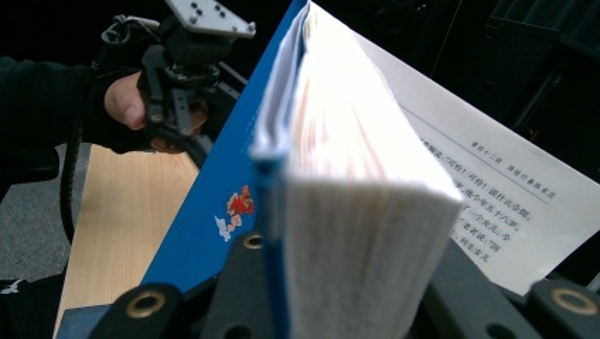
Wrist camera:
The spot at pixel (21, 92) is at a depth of 30.1 centimetres.
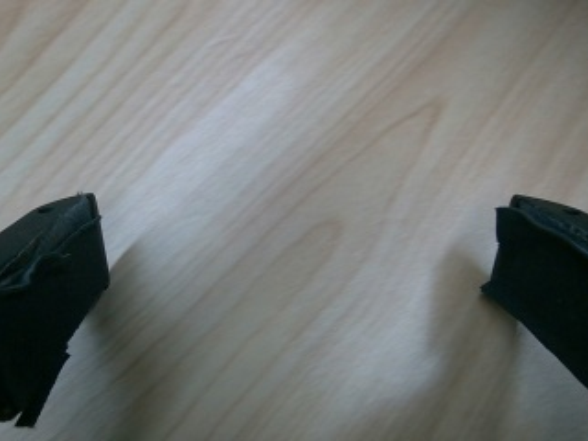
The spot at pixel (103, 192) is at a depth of 10.2 centimetres.
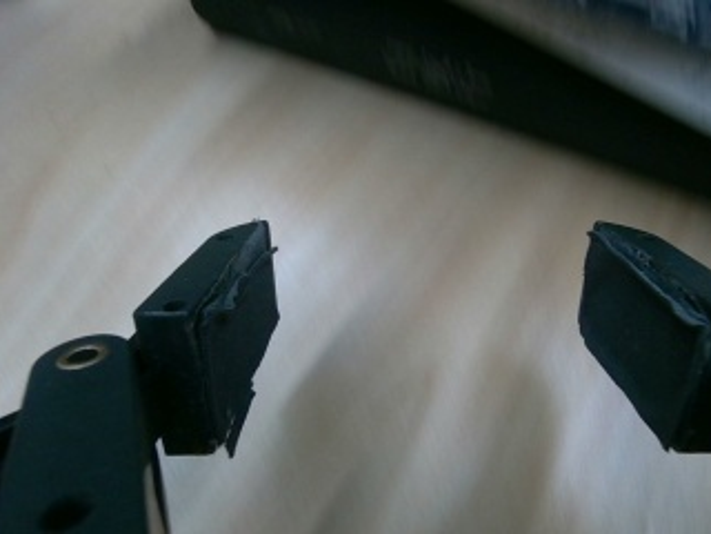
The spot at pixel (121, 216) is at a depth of 14.2 centimetres.
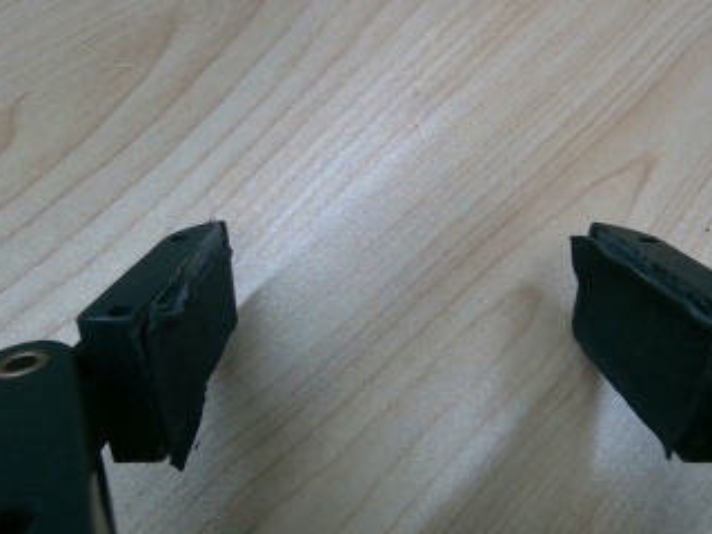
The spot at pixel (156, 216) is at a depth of 11.6 centimetres.
